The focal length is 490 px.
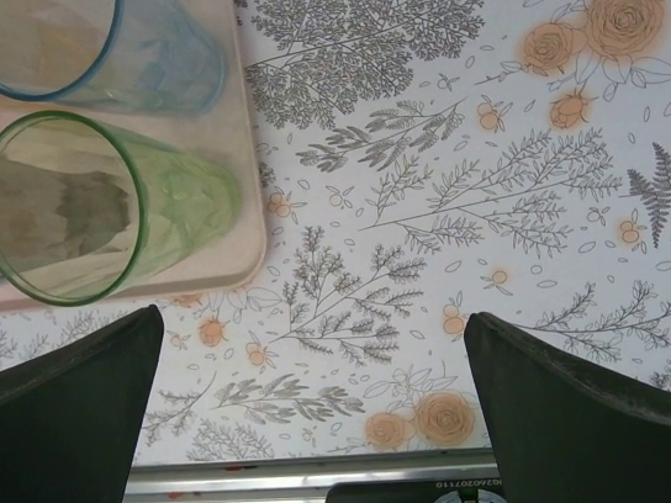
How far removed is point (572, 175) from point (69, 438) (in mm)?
296

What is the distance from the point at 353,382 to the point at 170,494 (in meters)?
0.179

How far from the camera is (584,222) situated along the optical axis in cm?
30.0

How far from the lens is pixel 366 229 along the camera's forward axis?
0.323 metres

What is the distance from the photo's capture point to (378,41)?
1.009 feet

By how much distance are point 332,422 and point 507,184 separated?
7.87 inches

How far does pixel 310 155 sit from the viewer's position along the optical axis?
1.060 feet

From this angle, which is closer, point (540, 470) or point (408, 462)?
point (540, 470)

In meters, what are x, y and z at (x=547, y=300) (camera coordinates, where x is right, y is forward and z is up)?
(0.133, 0.309, -0.031)

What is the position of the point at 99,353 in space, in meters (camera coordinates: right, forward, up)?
(-0.053, 0.105, -0.023)

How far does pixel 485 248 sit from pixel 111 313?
0.904 ft

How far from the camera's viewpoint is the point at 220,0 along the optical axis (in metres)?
0.321

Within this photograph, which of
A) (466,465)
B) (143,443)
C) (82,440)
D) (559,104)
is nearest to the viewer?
(82,440)

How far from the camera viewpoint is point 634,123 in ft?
0.949

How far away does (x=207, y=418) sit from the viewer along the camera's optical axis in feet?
1.180

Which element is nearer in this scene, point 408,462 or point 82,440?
point 82,440

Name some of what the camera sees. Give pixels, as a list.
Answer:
- green glass [82,205]
- blue glass [69,32]

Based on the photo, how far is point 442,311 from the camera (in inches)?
12.63
